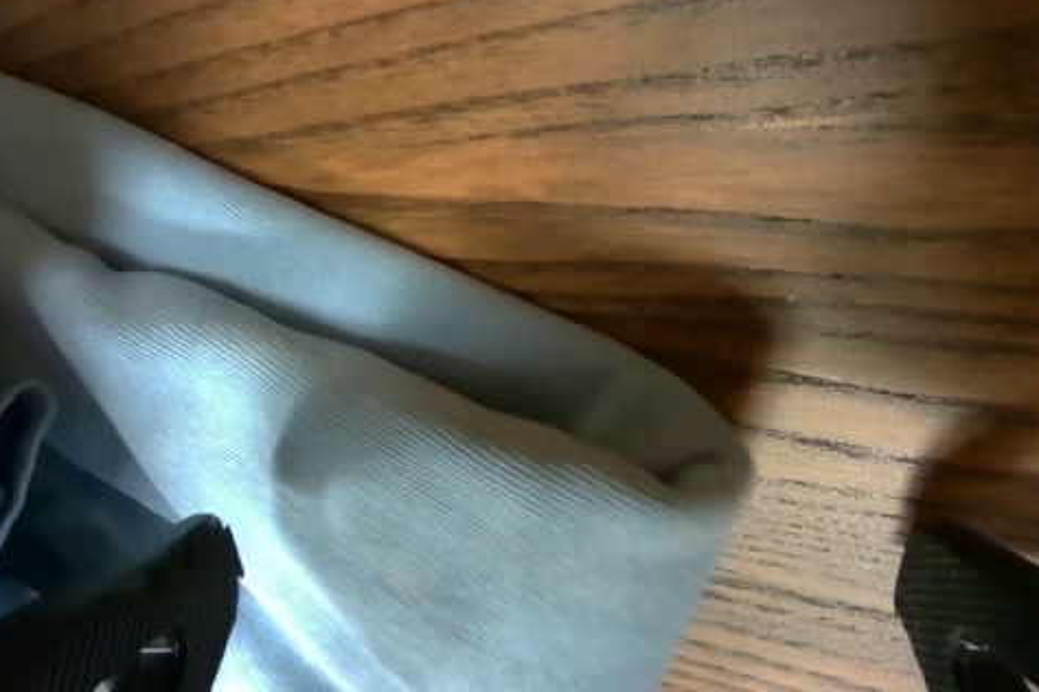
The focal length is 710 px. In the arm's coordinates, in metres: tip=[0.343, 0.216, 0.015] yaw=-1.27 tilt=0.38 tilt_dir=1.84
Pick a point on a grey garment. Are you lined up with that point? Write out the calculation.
Grey garment: at (470, 476)
Spot straight below the gripper: (566, 555)
Offset right in the picture ≈ -0.014 m
Offset up in the picture ≈ 0.009 m
Picture right, in the arm's axes = (cos(yaw), sin(yaw)) = (cos(-1.27), sin(-1.27)) = (0.296, -0.955)
Picture up, in the arm's axes = (-sin(yaw), cos(yaw)) = (0.955, 0.296)
Move = offset right × picture right + offset up × picture up = -0.014 × (0.296, -0.955) + 0.009 × (0.955, 0.296) = (0.004, 0.016) m
New position = tip + move = (0.343, 0.216) + (0.004, 0.016) = (0.347, 0.232) m
Distance to move = √(0.004² + 0.016²) = 0.016 m
Lined up (within 0.02 m)? 0.016 < 0.02, so yes
